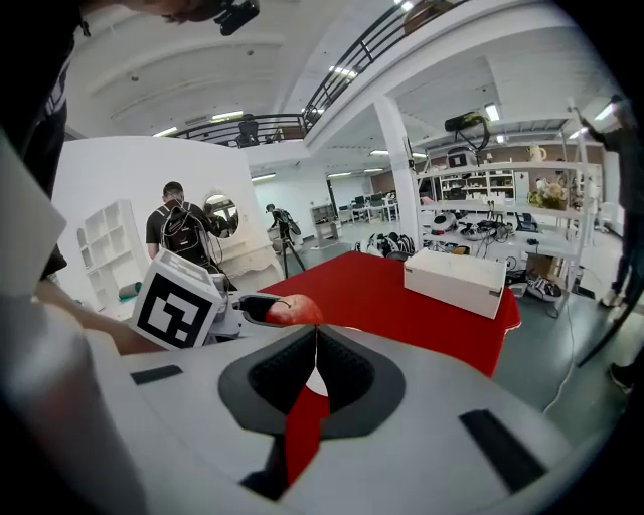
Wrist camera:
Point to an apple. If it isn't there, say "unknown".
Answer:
(289, 312)
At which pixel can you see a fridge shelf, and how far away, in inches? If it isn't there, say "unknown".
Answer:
unknown
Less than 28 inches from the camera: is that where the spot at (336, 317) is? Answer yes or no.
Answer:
Yes.
